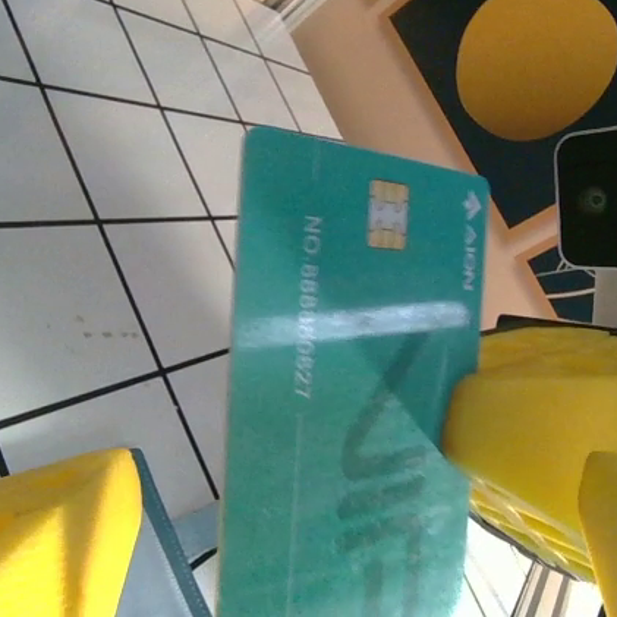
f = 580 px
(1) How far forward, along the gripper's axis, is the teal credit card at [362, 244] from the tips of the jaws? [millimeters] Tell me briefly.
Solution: I'd say 18 mm.
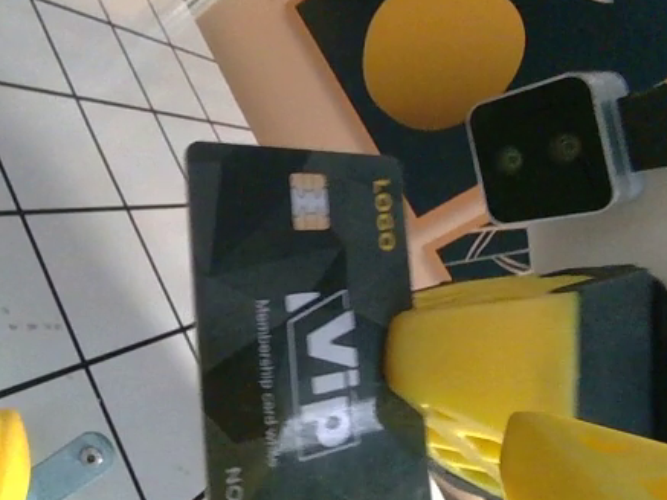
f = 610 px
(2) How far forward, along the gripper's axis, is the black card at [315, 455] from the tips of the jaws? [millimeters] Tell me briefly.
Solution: I'd say 13 mm.
